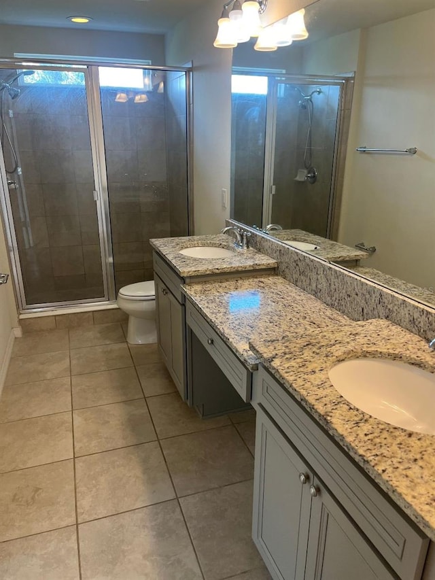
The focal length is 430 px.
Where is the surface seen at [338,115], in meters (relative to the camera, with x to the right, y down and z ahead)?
(0.48, -0.69, 1.70)

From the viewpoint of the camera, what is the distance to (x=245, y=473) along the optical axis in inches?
80.9

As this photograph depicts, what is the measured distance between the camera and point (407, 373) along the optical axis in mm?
1232

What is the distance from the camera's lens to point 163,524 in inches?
70.0

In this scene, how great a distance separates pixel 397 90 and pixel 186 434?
73.1 inches

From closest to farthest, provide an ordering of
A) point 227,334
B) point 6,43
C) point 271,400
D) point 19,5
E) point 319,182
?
point 271,400
point 227,334
point 319,182
point 19,5
point 6,43

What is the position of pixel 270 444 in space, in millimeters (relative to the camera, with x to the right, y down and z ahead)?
(163, 477, 1326)

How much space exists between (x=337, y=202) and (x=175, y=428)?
1462mm

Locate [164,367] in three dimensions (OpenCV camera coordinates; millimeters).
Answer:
(-367, 540, 2990)

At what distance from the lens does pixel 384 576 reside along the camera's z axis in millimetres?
868

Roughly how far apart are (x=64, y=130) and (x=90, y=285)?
55.0 inches

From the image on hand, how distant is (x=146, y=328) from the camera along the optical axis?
3.34 m

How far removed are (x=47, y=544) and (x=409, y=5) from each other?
2.27 m

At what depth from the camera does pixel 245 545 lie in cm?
169

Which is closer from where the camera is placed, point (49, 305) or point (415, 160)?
point (415, 160)

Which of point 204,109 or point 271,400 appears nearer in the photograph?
point 271,400

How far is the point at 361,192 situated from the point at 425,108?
0.37 m

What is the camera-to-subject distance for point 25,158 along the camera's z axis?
3750 millimetres

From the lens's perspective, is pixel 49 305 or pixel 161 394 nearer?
pixel 161 394

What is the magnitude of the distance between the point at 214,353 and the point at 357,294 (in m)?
0.61

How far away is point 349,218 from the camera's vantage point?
1.70 m

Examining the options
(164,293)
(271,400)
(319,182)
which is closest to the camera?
(271,400)

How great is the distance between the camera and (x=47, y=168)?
12.6 feet
